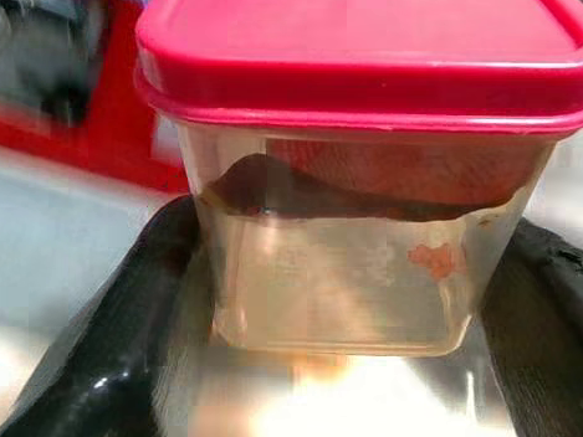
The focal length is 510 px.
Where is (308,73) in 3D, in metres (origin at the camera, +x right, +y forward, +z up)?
(0.002, 0.055, 0.016)

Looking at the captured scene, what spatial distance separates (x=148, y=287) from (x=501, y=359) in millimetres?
59

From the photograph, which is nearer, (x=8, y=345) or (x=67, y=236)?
(x=8, y=345)

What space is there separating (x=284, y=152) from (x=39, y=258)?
0.238 m

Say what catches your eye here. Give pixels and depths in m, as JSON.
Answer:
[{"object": "container", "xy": [369, 113], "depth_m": 0.058}]

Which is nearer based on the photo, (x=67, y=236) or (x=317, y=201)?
(x=317, y=201)

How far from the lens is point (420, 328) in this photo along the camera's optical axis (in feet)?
0.319

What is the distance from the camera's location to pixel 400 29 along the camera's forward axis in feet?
0.201

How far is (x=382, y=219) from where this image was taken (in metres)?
0.076

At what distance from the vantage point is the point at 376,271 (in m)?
0.087

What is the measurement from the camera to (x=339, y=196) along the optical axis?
72 mm

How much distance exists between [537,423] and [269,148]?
5.4cm

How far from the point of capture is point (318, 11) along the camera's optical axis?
0.065m

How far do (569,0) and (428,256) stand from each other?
43mm

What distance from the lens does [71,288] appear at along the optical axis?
242 mm

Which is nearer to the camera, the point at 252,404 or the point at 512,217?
the point at 512,217

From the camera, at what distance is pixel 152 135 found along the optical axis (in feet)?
1.612

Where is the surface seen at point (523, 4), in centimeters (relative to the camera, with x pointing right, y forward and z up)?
(3.3, 6.8, 3.0)
